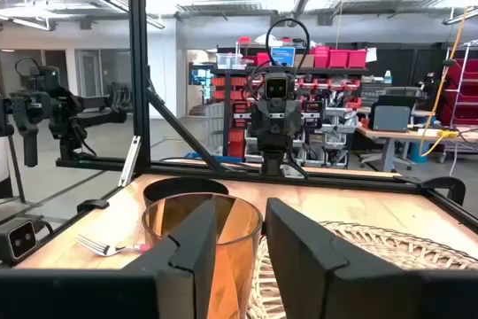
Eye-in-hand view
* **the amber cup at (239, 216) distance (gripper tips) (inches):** 5
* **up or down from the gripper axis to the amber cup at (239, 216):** down
